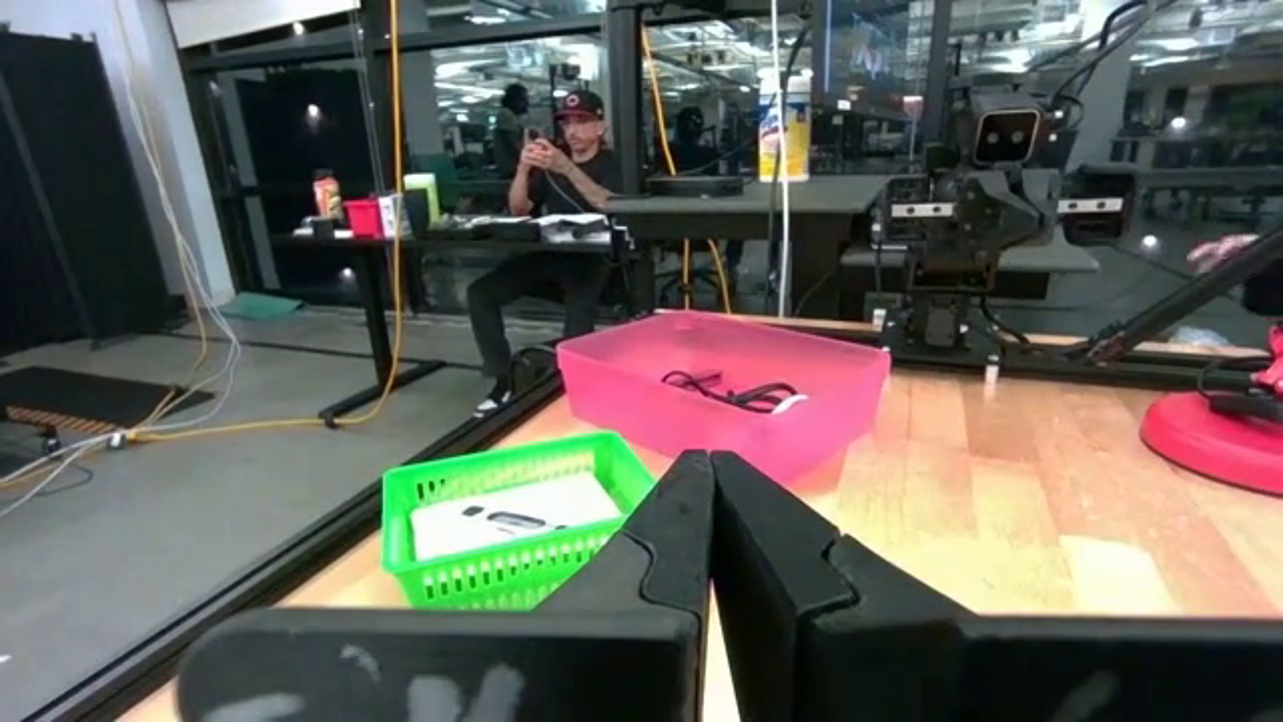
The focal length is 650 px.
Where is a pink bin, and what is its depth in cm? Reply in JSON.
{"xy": [776, 438], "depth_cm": 45.6}
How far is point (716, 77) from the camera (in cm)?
309.5
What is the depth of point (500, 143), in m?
3.721
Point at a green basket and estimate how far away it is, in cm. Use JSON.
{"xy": [496, 578], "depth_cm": 33.6}
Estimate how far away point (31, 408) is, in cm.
294.1
